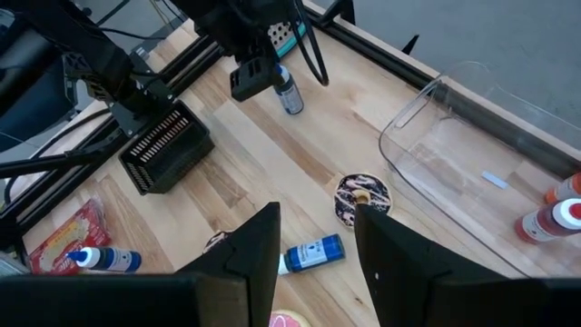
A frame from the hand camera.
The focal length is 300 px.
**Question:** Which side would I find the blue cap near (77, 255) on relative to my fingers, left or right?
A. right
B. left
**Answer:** B

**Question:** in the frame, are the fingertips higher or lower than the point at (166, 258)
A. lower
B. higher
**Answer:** B

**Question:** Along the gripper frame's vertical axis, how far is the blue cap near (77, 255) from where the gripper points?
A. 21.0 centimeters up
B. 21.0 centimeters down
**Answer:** B

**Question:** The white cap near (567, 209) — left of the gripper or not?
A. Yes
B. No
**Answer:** B

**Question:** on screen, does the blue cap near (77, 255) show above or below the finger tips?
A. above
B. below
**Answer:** B

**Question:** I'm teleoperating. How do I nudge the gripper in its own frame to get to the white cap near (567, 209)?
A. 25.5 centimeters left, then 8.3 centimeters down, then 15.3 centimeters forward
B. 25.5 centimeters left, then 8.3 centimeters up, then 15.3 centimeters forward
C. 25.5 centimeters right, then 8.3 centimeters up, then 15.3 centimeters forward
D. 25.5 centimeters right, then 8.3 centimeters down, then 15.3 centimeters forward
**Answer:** D

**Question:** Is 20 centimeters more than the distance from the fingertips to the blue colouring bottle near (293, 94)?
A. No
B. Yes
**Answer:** A

